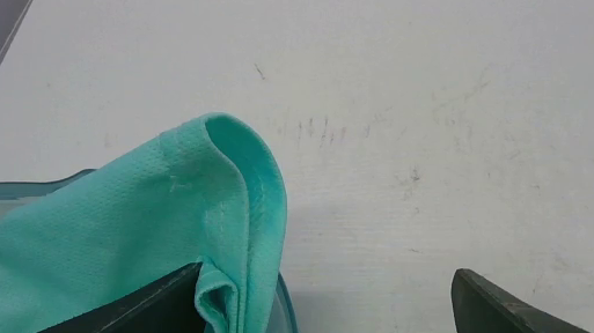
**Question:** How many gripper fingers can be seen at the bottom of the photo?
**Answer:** Two gripper fingers.

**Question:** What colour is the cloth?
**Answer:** The cloth is teal.

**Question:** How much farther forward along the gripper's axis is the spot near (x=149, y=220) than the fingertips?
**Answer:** 0.7cm

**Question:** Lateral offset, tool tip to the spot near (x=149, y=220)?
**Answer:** left by 5.5cm

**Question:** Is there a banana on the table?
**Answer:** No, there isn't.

